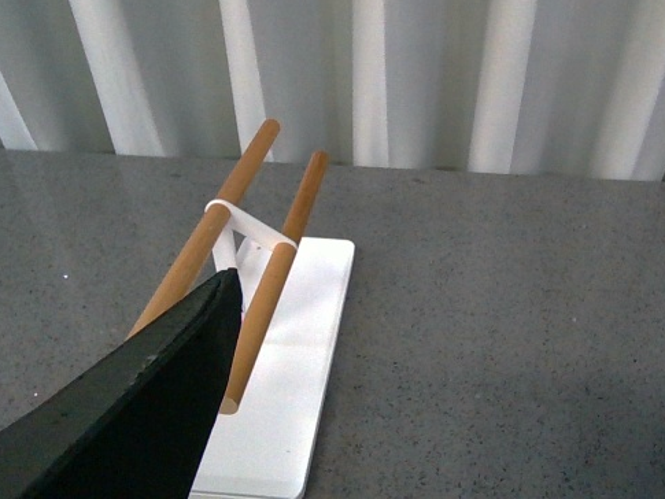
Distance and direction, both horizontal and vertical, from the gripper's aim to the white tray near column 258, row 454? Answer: left 10.7 centimetres and down 26.6 centimetres
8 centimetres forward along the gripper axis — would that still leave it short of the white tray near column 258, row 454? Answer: yes
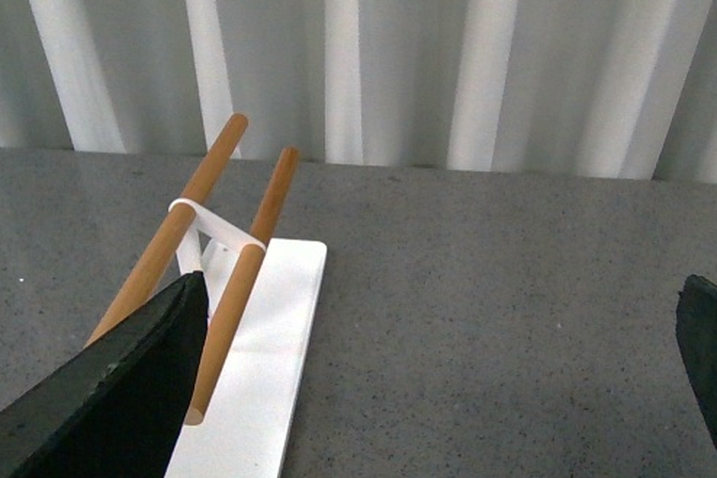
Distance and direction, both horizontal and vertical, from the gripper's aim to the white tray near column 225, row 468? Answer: left 10.7 centimetres and down 26.6 centimetres
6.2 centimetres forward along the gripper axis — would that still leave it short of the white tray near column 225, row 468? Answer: yes
